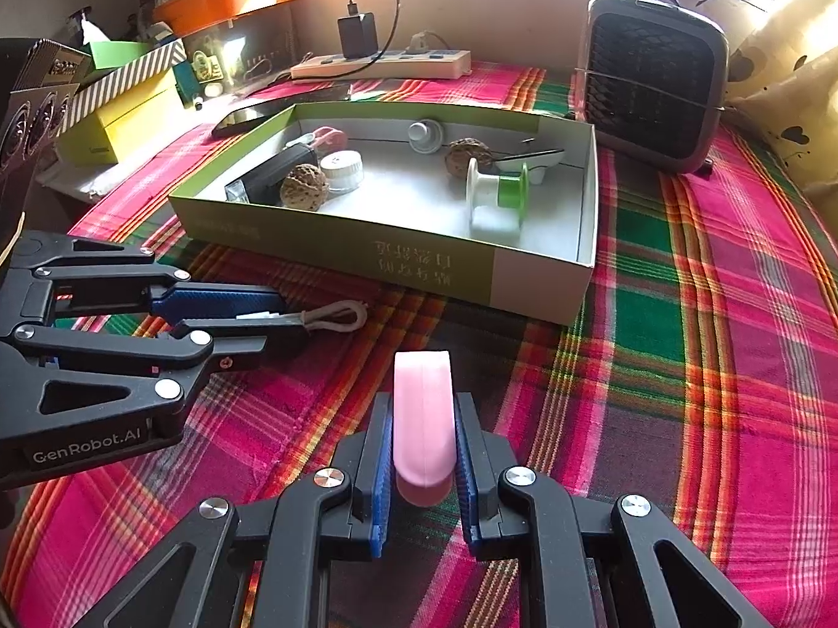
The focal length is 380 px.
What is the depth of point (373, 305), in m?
0.172
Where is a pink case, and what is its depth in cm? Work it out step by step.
Location: (423, 375)
Opposite edges: (393, 429), (454, 428)
Size in pixels = sqrt((454 - 393)^2 + (429 - 428)^2) = 61 px
True size: about 1.7 cm
Distance from the camera = focal length * true size / size in pixels = 380 * 1.7 / 61 = 10.6 cm
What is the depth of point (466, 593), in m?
0.093
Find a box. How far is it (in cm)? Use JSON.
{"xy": [402, 228], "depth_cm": 14.5}
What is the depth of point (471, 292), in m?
0.159
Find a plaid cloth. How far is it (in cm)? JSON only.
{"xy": [717, 380], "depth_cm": 12.8}
